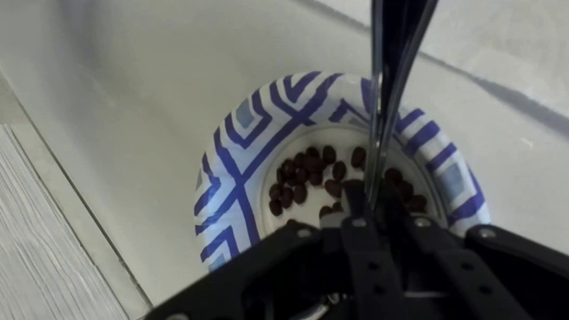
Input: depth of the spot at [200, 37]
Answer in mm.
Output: approximately 246 millimetres
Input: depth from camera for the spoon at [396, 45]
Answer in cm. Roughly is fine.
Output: approximately 13 centimetres
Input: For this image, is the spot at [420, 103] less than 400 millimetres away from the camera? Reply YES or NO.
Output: YES
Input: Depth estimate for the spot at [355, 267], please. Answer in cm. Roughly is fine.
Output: approximately 10 centimetres
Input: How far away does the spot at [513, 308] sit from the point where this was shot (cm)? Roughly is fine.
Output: approximately 8 centimetres
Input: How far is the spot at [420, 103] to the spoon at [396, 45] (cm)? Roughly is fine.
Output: approximately 6 centimetres
